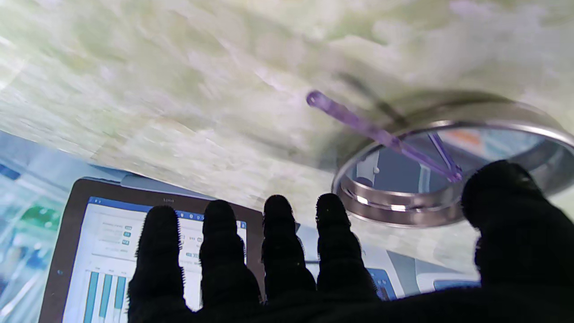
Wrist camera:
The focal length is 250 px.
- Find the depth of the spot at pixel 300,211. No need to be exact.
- Depth: 39 centimeters.
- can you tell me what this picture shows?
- a black five-fingered hand reaches toward a shiny round metal-rimmed object with a purple stick resting on it, on a pale green marbled surface, with a screen showing bar charts nearby.
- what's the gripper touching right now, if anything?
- maybe the metal ring's rim, by the thumb
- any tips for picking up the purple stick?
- grip it gently by the end that sticks out past the rim and lift it straight up.
